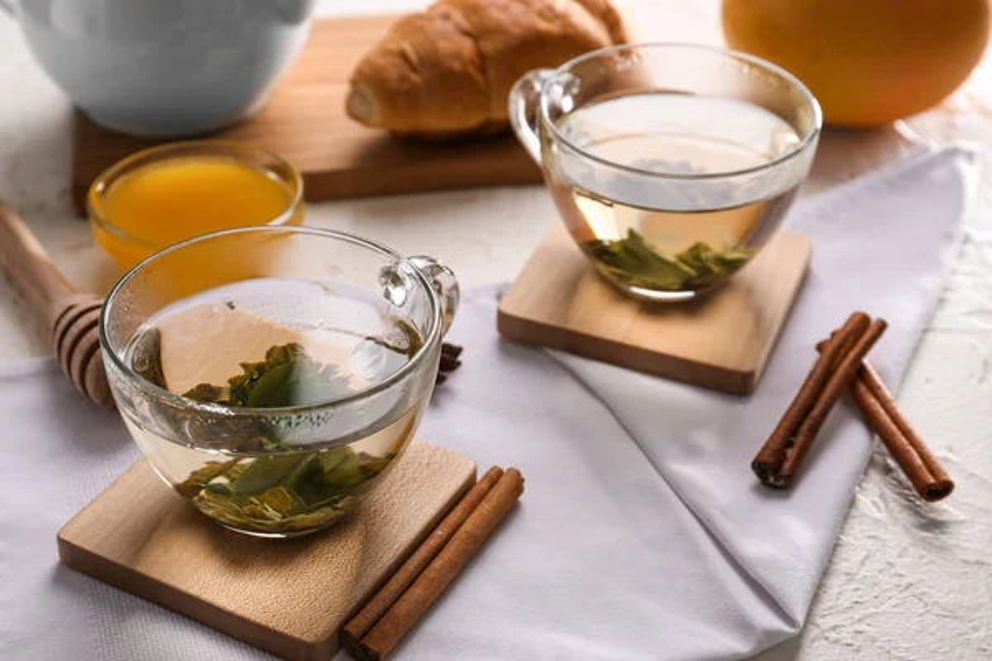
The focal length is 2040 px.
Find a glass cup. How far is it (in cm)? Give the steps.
Position in the image: (252, 346)
Edge pixels: (119, 405), (450, 323)
Size in pixels = √((450 − 119)² + (405 − 323)²) = 341 px
Actual size ≈ 10.0 cm
Depth = focal length × actual size ÷ size in pixels = 2040 × 10.0 ÷ 341 = 59.8 cm
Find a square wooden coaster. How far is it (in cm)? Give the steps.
Position in the image: (657, 329)
Edge pixels: (501, 309), (782, 319)
Size in pixels = √((782 − 501)² + (319 − 309)²) = 281 px
Actual size ≈ 9.5 cm
Depth = focal length × actual size ÷ size in pixels = 2040 × 9.5 ÷ 281 = 69.0 cm
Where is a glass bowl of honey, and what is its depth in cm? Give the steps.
Position in the image: (189, 195)
Edge pixels: (88, 213), (300, 177)
Size in pixels = √((300 − 88)² + (213 − 177)²) = 215 px
Actual size ≈ 7.7 cm
Depth = focal length × actual size ÷ size in pixels = 2040 × 7.7 ÷ 215 = 73.1 cm
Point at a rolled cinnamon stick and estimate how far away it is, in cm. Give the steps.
Position in the image: (417, 561)
Edge pixels: (343, 645), (500, 468)
Size in pixels = √((500 − 343)² + (645 − 468)²) = 237 px
Actual size ≈ 6.9 cm
Depth = focal length × actual size ÷ size in pixels = 2040 × 6.9 ÷ 237 = 59.4 cm
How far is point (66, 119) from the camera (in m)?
0.82
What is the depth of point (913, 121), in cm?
84.6
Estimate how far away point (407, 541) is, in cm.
59.8
